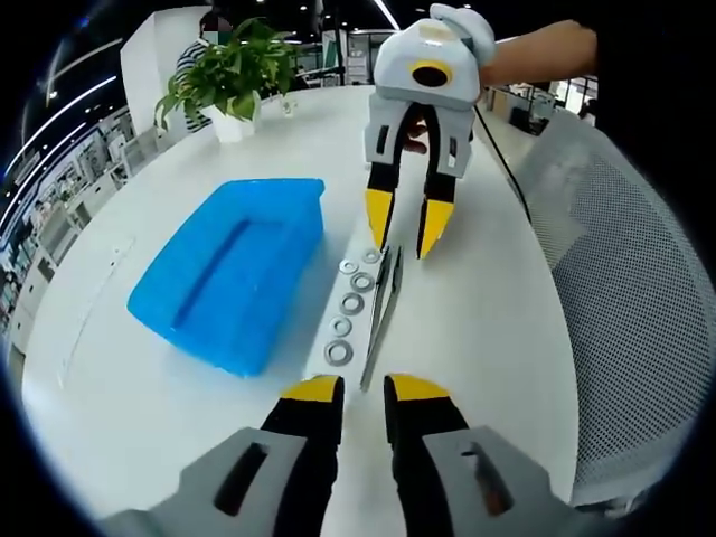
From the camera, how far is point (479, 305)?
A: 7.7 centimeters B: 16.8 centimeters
B
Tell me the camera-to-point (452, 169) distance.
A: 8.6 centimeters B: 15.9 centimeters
B
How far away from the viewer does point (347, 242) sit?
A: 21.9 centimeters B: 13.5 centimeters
A
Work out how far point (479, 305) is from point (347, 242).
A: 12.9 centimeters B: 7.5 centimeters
A
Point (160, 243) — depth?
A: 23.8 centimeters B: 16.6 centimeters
A
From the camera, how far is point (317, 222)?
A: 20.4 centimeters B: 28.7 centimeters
A
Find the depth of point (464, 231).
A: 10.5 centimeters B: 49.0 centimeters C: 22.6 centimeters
C
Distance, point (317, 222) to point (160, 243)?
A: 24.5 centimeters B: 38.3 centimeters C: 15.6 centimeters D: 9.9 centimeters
A
